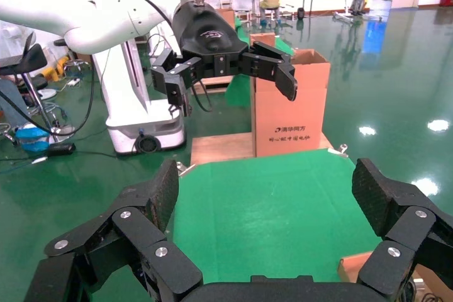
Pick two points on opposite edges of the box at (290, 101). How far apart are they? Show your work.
True size ≈ 38.3 cm
Opposite edges: (252, 103), (325, 101)
Size in the image = √((325 − 252)² + (103 − 101)²) = 73 px
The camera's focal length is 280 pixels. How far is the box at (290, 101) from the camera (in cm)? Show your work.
Distance from the camera = focal length × true size ÷ size in the image = 280 × 38.3 ÷ 73 = 146.9 cm
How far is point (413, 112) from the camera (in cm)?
235.1
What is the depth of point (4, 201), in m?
1.748
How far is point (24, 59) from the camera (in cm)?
207.0
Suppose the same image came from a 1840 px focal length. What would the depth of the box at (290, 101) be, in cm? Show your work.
Distance from the camera = focal length × true size ÷ size in the image = 1840 × 38.3 ÷ 73 = 965.4 cm
